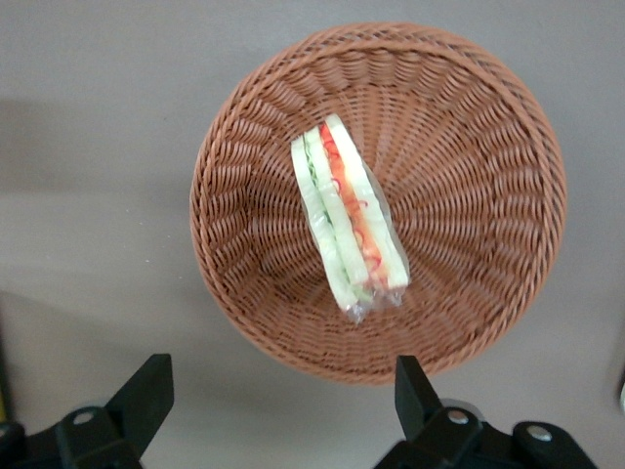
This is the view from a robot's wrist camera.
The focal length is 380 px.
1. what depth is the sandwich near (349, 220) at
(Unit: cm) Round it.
25 cm
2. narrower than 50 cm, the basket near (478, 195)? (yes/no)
Yes
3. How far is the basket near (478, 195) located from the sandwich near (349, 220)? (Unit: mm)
145 mm
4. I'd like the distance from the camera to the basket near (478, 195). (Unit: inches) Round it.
13 in
